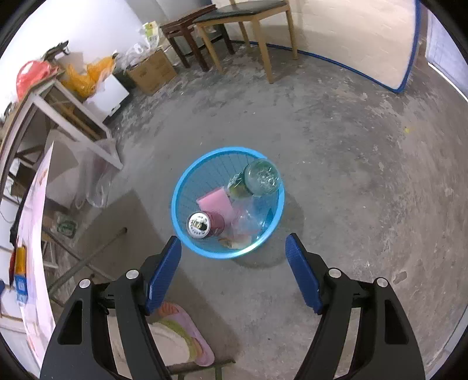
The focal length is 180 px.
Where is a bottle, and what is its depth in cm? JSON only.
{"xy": [260, 178], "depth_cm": 31.3}
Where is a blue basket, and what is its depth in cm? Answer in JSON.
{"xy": [212, 172], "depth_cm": 44.9}
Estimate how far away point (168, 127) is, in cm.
86.4
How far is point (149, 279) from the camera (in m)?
0.069
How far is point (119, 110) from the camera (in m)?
1.234
